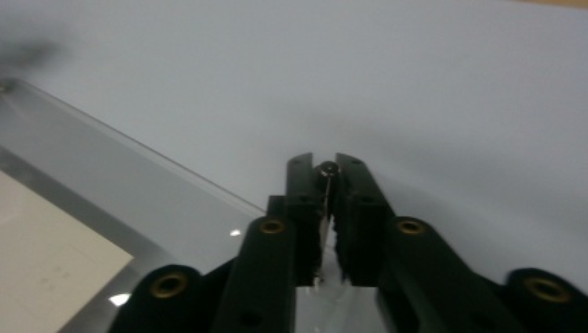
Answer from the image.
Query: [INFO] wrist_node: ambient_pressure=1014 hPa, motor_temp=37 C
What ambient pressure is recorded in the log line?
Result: The recorded ambient pressure is 1014 hPa.
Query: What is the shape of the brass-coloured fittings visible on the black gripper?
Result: Round, ring-like
Query: what depth is the dark-headed pin near column 326, row 168 at
Round it. Use a full sentence.
Result: The camera depth at the dark-headed pin near column 326, row 168 is 10 cm.
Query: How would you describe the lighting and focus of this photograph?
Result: The image is dim and rather soft, with blurred areas and a few bright reflections.
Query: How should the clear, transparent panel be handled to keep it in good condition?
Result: Gently, by its edges, avoiding scratches
Query: How much distance separates the camera from pixel column 445, row 258? Round it. Use a full sentence.
Result: Measured from the camera, pixel column 445, row 258 is 6 cm away.
Query: Please give distance of pixel column 373, row 169 from the dark-headed pin near column 326, row 168. Round it. Use a full sentence.
Result: From pixel column 373, row 169 to the dark-headed pin near column 326, row 168 it is 6 cm.
